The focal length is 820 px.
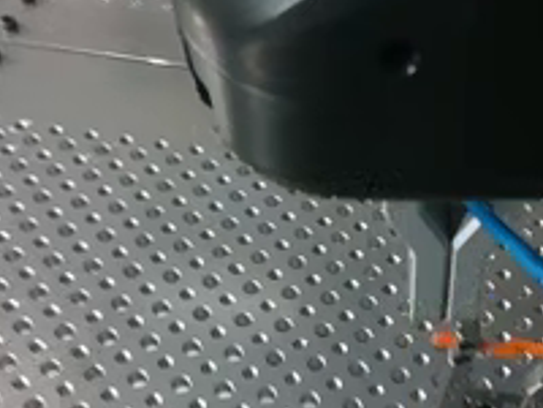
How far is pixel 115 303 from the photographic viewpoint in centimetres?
42.1

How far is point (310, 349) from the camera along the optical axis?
397 millimetres

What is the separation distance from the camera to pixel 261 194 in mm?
465

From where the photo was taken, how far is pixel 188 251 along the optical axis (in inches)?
17.25

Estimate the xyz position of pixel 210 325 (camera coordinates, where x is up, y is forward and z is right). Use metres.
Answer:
(-0.059, 0.408, -0.030)

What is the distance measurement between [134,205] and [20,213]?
5.8 cm

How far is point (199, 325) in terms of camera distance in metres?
0.408

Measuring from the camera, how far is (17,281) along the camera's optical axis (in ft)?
1.401

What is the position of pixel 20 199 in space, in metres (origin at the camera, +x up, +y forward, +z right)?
(0.001, 0.463, -0.132)

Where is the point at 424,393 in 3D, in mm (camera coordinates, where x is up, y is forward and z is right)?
(-89, 381, 72)

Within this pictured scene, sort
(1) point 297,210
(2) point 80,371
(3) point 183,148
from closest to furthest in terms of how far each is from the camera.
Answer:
1. (2) point 80,371
2. (1) point 297,210
3. (3) point 183,148

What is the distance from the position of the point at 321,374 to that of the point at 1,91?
0.267 m

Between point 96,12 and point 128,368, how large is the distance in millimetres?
273

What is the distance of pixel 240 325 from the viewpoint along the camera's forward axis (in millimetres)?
412

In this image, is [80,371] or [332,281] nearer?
[80,371]

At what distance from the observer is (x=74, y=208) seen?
1.505ft

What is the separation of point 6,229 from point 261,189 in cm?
13.3

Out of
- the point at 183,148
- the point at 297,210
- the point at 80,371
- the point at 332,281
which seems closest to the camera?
the point at 80,371

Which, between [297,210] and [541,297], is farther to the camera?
[297,210]

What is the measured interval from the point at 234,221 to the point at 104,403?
0.121m

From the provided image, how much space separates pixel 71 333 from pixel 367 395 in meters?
0.146

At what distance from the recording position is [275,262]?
17.04 inches
